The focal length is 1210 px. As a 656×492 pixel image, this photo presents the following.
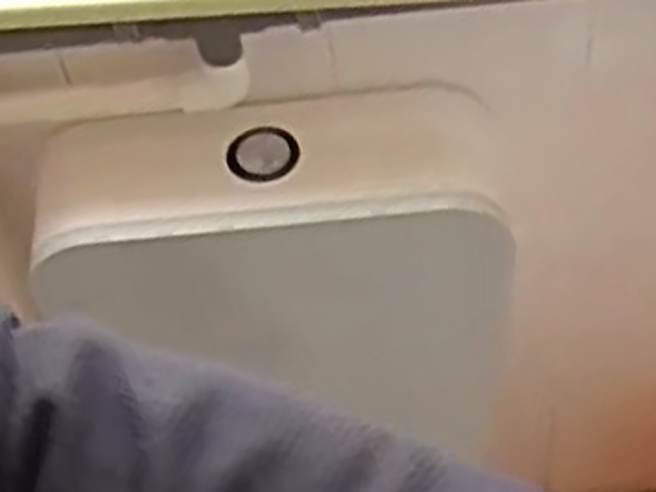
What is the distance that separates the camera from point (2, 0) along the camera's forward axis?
82.4 centimetres

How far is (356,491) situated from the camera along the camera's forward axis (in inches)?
10.12

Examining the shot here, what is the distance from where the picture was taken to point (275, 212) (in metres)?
0.917

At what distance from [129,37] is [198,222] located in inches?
5.77

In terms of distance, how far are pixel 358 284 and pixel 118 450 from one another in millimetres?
690

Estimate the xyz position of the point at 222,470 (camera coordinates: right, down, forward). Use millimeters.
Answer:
(-22, 48, 260)

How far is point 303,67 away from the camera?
0.933m

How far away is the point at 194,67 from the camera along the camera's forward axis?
0.896 meters

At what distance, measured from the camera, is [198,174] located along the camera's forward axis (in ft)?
3.082

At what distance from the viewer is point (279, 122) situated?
3.128ft

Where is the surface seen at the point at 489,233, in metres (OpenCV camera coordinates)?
(0.124, -0.010, 0.923)

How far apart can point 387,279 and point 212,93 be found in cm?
19.7

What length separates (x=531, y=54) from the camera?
0.977 m

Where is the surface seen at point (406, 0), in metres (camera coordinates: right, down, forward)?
(0.053, -0.167, 0.817)

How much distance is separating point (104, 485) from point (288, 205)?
0.665 metres

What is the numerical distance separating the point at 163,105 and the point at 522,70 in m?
0.298

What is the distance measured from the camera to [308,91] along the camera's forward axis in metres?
0.966
